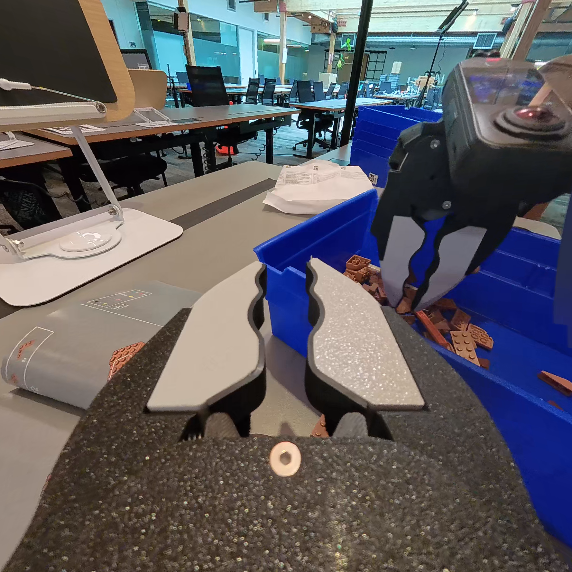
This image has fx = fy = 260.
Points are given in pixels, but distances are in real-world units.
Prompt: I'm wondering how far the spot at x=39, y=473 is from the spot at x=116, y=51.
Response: 50 centimetres

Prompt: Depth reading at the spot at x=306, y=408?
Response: 21 centimetres

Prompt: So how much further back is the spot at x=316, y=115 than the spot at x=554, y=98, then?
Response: 413 centimetres

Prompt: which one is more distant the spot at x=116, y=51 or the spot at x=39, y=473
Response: the spot at x=116, y=51

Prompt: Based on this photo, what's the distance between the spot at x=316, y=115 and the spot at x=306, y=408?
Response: 500 centimetres

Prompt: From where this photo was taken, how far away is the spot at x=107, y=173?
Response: 180 centimetres

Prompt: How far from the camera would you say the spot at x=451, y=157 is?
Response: 12 centimetres

